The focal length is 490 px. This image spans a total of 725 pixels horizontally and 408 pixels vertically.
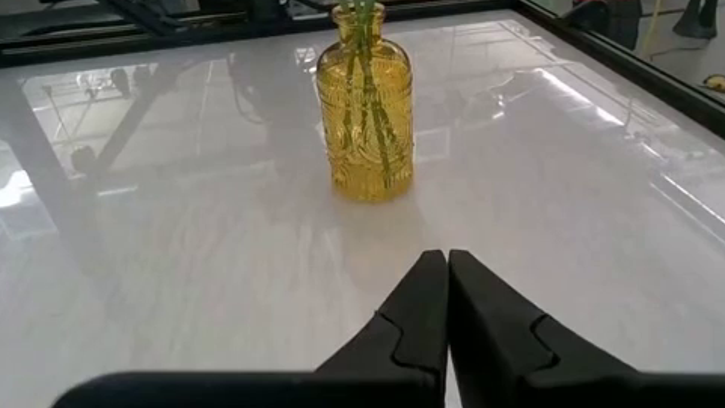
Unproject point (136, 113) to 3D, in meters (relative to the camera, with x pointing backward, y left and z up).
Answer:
(-0.504, 0.226, 0.091)

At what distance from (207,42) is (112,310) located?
1.590ft

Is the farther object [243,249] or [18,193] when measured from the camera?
[18,193]

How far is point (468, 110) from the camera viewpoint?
457 mm

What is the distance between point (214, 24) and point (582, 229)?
58.6 centimetres

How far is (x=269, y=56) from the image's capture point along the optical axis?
61.5 cm

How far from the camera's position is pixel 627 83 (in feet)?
1.573

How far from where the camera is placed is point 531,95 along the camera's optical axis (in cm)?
47.4

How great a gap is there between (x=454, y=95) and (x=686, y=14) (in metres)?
3.428

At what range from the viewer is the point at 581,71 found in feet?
1.681

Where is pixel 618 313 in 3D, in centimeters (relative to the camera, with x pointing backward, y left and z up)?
(-24.8, -13.6, -5.8)

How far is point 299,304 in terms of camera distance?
27.6 cm

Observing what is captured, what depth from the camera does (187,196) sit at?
376 millimetres

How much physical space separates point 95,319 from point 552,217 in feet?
0.924

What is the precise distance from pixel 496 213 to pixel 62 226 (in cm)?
30.3

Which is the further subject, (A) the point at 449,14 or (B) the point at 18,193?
(A) the point at 449,14

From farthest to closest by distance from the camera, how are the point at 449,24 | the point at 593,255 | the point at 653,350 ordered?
1. the point at 449,24
2. the point at 593,255
3. the point at 653,350

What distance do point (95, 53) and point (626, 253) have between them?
67.3 centimetres

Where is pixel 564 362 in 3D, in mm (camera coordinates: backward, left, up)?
(-59, -25, -20)

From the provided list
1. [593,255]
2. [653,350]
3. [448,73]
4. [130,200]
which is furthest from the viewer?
[448,73]

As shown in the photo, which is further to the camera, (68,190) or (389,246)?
(68,190)

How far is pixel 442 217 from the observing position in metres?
0.329

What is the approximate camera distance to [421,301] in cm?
7.8
